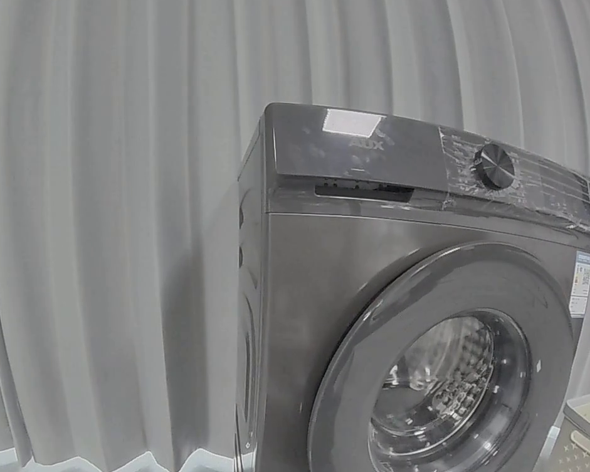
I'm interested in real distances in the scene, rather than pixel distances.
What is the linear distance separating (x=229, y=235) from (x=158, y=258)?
7.22 inches

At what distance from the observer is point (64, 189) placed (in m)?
0.64

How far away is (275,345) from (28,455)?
0.91 m

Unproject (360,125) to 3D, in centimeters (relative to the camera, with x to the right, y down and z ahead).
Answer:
(7.6, -12.6, 38.7)

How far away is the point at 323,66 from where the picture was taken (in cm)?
83.4

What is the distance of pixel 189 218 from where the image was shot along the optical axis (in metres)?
0.78

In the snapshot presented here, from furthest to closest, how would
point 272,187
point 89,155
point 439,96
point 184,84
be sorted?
point 439,96, point 184,84, point 89,155, point 272,187

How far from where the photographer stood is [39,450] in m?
0.60

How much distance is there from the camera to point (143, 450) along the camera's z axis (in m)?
0.73

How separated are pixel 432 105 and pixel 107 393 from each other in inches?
46.17

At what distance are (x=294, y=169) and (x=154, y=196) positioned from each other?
442mm

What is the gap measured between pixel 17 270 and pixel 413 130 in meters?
0.86

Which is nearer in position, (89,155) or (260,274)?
(260,274)

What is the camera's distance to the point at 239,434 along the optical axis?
63.8 cm

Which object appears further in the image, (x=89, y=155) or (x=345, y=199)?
(x=89, y=155)

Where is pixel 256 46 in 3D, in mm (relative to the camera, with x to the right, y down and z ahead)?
(-70, -475, 793)

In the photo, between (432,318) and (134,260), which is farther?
(134,260)

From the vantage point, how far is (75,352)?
2.110 feet

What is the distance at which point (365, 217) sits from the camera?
388mm

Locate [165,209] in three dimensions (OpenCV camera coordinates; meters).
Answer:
(-0.284, -0.069, 0.708)

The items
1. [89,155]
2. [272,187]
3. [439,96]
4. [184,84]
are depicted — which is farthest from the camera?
[439,96]

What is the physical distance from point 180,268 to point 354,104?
24.73 inches

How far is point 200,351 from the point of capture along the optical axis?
784 mm
